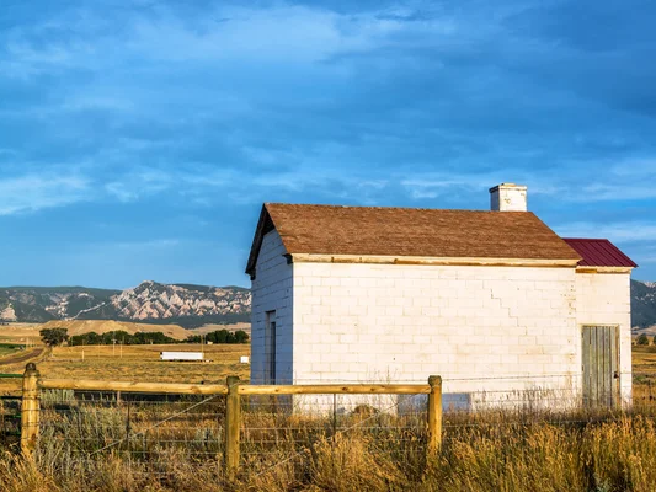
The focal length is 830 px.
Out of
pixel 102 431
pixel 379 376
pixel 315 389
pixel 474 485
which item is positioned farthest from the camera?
pixel 379 376

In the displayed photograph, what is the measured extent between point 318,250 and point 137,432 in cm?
732

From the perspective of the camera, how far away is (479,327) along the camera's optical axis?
20038 millimetres

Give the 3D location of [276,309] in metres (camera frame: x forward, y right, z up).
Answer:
(20.45, -1.28, -1.57)

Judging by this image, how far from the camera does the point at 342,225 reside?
20773 mm

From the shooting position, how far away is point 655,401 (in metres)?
18.8

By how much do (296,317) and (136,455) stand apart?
7538mm

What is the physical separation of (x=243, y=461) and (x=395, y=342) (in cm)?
927

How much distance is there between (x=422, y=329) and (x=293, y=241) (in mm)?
3699

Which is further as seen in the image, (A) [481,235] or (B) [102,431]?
(A) [481,235]

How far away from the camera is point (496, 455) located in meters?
9.74

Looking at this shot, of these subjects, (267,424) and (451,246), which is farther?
(451,246)

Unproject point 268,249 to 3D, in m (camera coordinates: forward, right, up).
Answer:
(21.67, -1.55, -0.08)

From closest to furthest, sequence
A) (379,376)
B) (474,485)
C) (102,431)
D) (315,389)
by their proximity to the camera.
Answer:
(474,485) → (315,389) → (102,431) → (379,376)

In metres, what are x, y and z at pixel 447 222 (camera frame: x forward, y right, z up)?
(22.02, 3.17, 0.64)

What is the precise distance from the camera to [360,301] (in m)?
19.2

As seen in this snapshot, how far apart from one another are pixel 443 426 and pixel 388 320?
712cm

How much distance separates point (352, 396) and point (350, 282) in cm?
262

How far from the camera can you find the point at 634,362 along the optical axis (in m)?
61.9

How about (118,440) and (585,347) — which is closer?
(118,440)

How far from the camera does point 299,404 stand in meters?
16.9

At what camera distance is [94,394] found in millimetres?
23611

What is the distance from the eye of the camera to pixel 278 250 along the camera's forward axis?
2050cm
